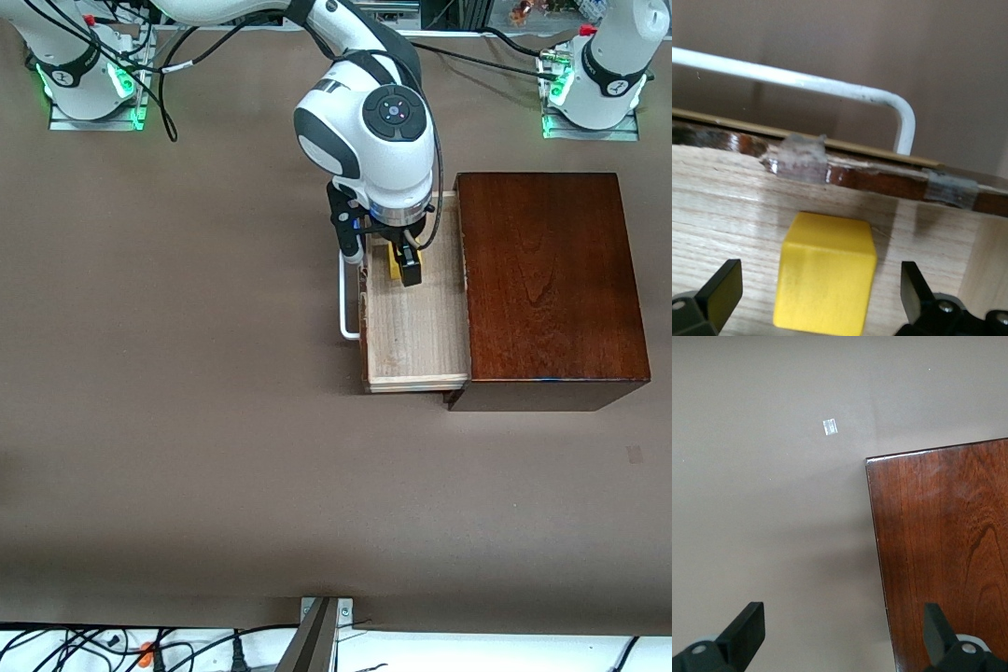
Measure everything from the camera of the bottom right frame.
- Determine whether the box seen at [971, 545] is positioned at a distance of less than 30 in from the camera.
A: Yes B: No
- A: Yes
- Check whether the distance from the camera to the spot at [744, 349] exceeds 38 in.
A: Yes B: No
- B: No
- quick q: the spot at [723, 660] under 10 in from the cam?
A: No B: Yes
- B: Yes
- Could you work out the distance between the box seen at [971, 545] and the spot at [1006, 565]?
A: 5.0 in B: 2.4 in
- B: 2.4 in
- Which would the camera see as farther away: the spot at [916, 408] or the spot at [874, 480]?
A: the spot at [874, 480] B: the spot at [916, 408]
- B: the spot at [916, 408]
